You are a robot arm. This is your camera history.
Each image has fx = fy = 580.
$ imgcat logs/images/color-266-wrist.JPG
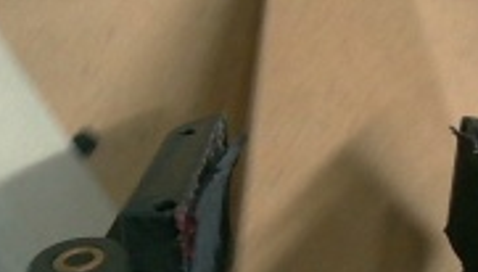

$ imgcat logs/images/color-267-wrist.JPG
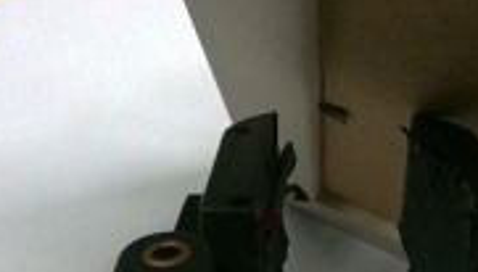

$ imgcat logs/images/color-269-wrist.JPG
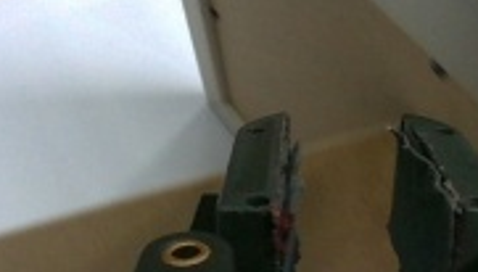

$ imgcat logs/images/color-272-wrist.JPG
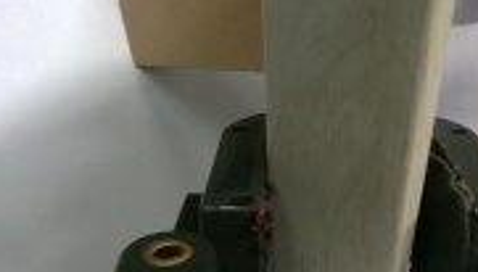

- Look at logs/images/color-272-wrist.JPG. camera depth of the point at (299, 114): 8 centimeters
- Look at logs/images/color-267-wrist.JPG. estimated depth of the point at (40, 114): 23 centimeters
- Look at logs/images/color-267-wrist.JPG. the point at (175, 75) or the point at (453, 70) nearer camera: the point at (453, 70)
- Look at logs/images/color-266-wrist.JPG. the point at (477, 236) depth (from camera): 9 centimeters
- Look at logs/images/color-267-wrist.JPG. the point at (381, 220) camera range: 18 centimeters
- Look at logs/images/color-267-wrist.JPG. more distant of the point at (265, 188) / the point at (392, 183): the point at (392, 183)
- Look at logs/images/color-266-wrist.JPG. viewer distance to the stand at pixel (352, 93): 16 centimeters
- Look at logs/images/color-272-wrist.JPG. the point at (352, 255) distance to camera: 8 centimeters
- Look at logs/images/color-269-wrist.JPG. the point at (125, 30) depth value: 37 centimeters
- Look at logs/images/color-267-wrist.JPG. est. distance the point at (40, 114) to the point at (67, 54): 3 centimeters
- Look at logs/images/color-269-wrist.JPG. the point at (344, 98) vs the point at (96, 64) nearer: the point at (344, 98)
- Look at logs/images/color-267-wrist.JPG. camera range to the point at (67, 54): 25 centimeters
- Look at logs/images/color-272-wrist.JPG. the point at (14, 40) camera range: 26 centimeters
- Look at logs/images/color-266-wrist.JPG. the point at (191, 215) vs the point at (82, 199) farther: the point at (82, 199)
